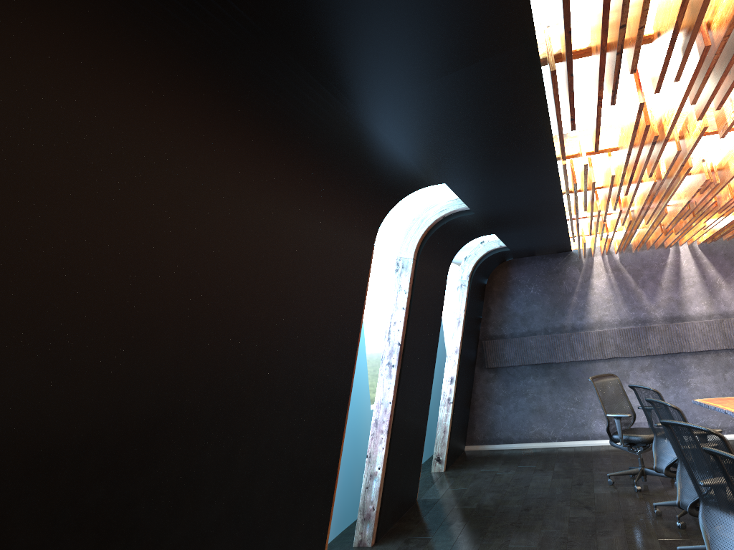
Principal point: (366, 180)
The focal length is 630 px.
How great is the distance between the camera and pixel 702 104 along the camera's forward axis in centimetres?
342

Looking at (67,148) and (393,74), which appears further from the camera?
(393,74)

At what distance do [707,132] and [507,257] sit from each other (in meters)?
6.17

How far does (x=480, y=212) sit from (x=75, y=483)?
469 cm

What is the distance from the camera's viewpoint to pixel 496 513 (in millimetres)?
6635

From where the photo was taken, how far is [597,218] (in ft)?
22.0

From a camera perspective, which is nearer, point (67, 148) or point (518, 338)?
point (67, 148)

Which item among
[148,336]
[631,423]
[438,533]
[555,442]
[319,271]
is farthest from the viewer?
[555,442]

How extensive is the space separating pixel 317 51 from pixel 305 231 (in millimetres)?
1524

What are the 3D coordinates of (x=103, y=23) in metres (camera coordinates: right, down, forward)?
(-0.86, -0.51, 2.05)

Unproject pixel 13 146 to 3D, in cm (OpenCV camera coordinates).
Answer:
(-107, -10, 191)

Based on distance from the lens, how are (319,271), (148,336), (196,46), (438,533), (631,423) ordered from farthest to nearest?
(631,423), (438,533), (319,271), (148,336), (196,46)

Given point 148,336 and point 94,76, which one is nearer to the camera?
point 94,76

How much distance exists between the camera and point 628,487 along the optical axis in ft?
23.6

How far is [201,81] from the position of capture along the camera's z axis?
8.37ft

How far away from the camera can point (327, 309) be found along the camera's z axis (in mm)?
4342

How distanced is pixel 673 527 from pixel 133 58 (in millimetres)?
6109

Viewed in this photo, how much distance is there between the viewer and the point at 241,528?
137 inches

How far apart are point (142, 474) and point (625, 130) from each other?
11.0ft

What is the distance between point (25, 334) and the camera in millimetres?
2016

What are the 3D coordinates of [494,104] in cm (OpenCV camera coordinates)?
(69, -42, 343)

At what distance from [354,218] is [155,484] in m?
2.30

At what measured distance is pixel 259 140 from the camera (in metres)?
3.12
